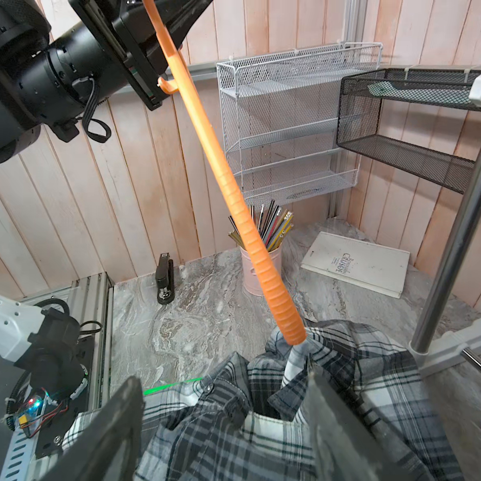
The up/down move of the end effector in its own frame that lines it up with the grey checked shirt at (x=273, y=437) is 14.9 cm down.
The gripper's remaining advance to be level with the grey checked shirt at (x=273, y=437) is 6.8 cm.
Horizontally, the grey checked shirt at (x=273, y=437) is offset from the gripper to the right.
